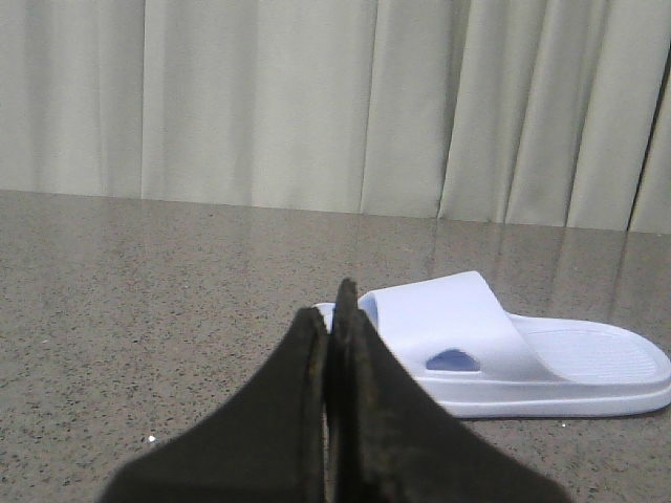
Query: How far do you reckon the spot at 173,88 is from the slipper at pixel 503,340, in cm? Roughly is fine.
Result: roughly 58 centimetres
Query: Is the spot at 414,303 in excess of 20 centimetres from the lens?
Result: yes
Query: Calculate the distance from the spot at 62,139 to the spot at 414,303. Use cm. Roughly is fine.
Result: roughly 61 centimetres
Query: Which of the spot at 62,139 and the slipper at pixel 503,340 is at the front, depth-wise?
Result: the slipper at pixel 503,340
